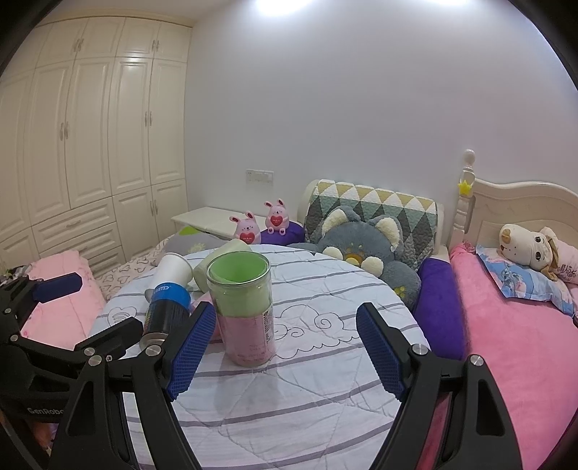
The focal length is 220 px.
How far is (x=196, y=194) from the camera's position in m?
1.948

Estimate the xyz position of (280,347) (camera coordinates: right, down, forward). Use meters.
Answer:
(-0.006, 0.134, 0.277)

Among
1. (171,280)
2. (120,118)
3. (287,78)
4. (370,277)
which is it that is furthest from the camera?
(120,118)

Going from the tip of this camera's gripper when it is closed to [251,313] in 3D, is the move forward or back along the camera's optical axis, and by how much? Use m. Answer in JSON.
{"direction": "forward", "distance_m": 0.085}

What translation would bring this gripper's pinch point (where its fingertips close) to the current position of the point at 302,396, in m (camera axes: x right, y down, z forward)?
(0.018, 0.128, 0.077)

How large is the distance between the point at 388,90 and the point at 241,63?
1081mm

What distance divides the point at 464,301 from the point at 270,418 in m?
0.734

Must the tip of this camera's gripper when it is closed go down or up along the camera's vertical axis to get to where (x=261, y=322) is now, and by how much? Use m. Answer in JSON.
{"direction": "down", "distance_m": 0.042}

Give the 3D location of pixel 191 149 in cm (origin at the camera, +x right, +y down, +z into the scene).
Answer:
(-85.8, -90.3, 178.2)

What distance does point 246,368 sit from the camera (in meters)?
0.243

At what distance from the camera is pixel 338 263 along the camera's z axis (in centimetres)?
49.4

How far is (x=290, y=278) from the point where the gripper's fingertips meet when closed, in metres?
0.307

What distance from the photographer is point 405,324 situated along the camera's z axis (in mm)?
307

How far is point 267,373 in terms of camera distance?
9.34 inches

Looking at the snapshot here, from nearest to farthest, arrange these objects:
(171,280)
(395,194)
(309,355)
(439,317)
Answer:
(309,355) → (171,280) → (439,317) → (395,194)

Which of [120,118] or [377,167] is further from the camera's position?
[120,118]

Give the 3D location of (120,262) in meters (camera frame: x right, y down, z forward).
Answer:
(-1.449, 0.129, 1.572)

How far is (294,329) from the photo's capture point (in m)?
0.309

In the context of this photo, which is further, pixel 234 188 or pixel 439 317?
pixel 234 188

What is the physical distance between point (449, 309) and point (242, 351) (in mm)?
619

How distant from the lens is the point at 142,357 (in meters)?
0.064

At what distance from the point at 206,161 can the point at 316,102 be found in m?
1.080

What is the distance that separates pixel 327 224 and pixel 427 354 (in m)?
0.977

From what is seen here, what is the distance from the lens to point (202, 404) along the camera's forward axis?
0.619ft

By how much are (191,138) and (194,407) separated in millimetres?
2088

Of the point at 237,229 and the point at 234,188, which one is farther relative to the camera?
the point at 234,188

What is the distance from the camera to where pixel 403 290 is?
0.726 metres
